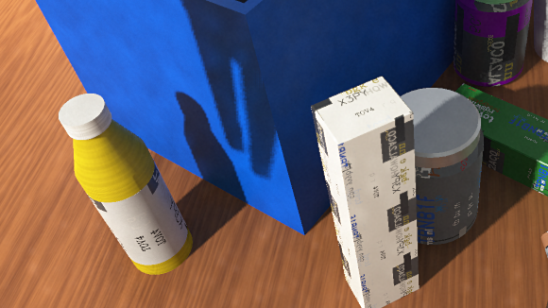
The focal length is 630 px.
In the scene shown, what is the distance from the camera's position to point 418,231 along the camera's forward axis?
18.49 inches

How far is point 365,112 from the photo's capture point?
33.1 cm

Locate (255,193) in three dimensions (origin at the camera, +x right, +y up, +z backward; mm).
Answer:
(-15, -33, -521)

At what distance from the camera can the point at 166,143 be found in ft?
1.89

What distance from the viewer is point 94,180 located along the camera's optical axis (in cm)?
43.4

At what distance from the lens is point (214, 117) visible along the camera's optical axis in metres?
0.47

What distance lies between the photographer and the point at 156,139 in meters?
0.59

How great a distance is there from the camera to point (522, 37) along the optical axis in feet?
1.80

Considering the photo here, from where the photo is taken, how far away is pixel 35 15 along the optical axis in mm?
818

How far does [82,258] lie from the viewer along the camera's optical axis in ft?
1.78
